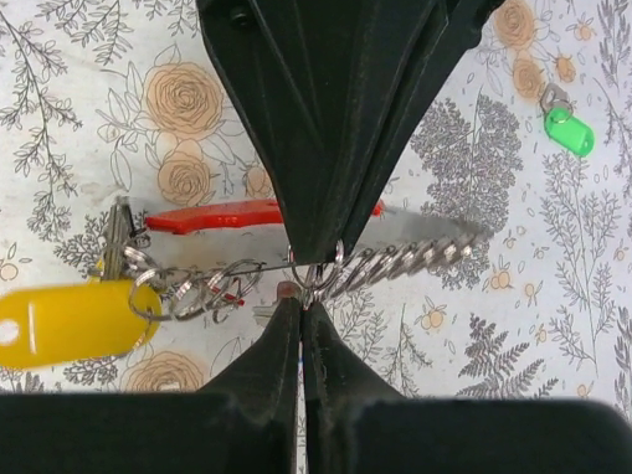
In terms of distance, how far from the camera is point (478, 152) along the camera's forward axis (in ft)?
1.052

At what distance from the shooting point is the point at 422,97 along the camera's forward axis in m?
0.125

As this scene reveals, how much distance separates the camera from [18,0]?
21.9 centimetres

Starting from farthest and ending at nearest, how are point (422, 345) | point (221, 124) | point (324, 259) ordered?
point (422, 345) → point (221, 124) → point (324, 259)

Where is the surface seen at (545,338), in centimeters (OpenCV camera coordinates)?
(15.8, 7.0, 33.5)

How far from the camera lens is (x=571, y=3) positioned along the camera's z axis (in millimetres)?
365

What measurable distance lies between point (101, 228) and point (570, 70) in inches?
13.28

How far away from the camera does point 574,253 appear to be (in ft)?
1.148

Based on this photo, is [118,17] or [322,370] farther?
[118,17]

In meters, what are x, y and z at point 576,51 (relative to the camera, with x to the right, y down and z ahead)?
(0.192, -0.137, 0.363)

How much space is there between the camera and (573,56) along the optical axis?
14.22 inches

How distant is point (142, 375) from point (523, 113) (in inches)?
11.54

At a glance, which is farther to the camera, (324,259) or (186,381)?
(186,381)

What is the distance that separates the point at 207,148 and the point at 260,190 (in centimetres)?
3.4

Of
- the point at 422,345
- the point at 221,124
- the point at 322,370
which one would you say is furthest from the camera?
the point at 422,345

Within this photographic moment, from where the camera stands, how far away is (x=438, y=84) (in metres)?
0.127

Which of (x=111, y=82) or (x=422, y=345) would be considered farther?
(x=422, y=345)

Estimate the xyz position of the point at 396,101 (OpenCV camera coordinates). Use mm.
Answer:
(20, -34, 123)

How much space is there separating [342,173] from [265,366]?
56 mm

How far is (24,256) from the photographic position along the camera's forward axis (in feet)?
0.699

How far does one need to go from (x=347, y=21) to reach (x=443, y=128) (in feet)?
0.690

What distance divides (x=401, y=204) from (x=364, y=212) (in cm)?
16.1

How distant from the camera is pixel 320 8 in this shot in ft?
0.391
